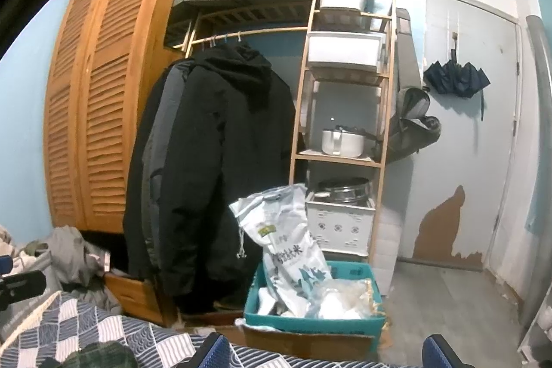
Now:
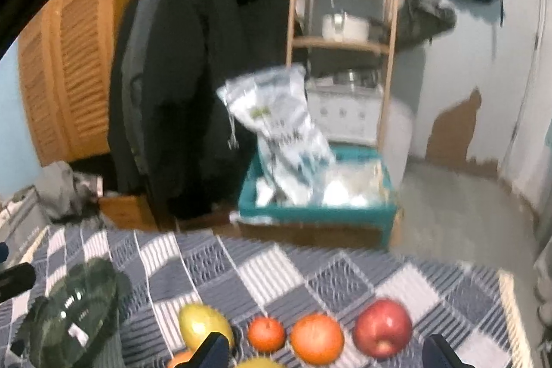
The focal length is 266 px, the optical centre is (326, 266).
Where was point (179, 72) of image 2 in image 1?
[196, 177]
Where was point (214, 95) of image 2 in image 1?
[226, 204]
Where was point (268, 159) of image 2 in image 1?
[272, 272]
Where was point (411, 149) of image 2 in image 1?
[400, 252]
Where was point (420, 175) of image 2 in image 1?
[409, 274]
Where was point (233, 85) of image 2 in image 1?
[244, 201]
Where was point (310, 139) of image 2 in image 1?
[309, 253]
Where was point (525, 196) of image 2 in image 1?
[509, 283]
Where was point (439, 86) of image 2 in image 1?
[426, 187]
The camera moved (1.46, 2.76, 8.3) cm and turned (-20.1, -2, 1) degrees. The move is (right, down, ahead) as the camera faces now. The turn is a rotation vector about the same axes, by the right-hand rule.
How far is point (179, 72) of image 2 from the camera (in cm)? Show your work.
Same point in image 1: (196, 177)
Lens distortion: too large to triangulate
Depth ≈ 41.4 cm
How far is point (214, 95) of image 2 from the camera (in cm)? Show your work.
Same point in image 1: (226, 204)
Lens distortion: too large to triangulate
Depth ≈ 49.9 cm
